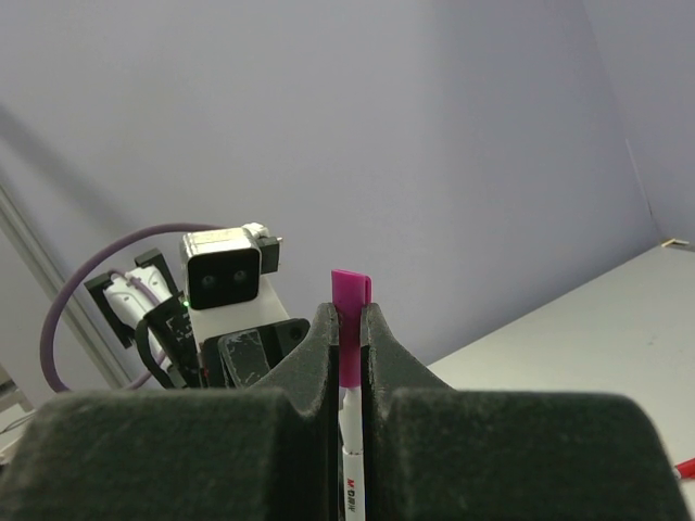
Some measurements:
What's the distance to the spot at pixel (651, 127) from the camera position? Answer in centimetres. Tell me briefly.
From the viewpoint of this photo, the spot at pixel (651, 127) is 71.7 centimeters away.
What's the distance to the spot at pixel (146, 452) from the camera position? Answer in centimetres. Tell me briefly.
From the viewpoint of this photo, the spot at pixel (146, 452) is 3.2 centimeters away.
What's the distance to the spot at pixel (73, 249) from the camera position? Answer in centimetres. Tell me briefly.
From the viewpoint of this photo, the spot at pixel (73, 249) is 72.4 centimeters away.
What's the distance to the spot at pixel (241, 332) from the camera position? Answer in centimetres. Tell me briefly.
From the viewpoint of this photo, the spot at pixel (241, 332) is 23.3 centimeters away.
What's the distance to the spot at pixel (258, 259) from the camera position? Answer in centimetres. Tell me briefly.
From the viewpoint of this photo, the spot at pixel (258, 259) is 24.8 centimeters away.
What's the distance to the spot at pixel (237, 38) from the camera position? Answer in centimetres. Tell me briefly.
From the viewpoint of this photo, the spot at pixel (237, 38) is 68.0 centimeters away.
